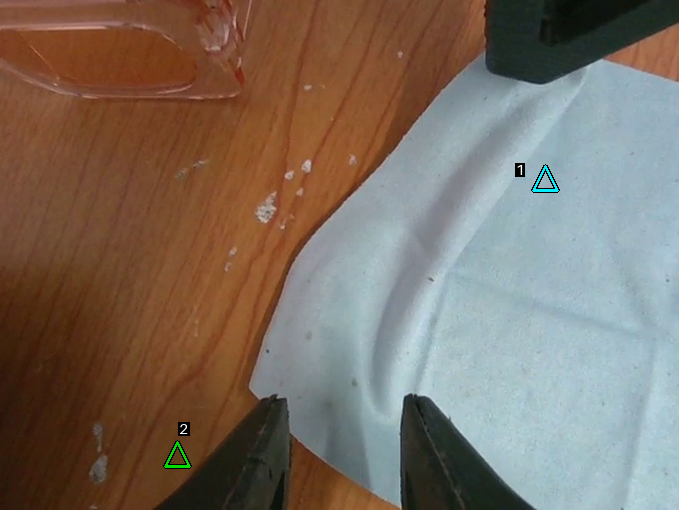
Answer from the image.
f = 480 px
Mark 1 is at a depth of 131 mm.
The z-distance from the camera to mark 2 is 124 mm.
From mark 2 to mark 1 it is 124 mm.
